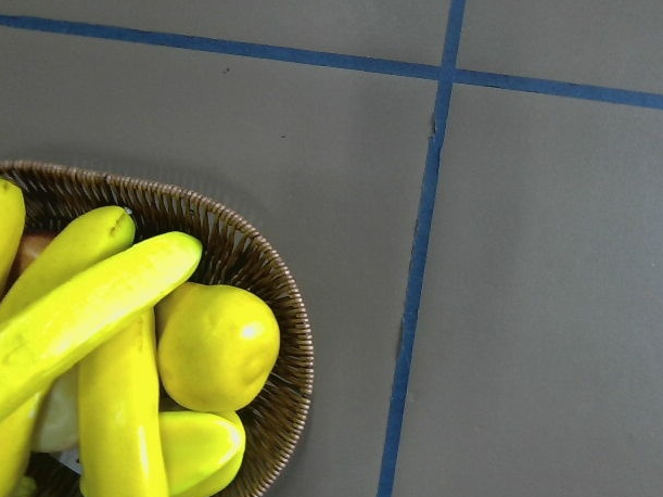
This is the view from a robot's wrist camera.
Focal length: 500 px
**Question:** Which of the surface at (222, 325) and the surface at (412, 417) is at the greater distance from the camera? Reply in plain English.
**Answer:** Probably the surface at (412, 417).

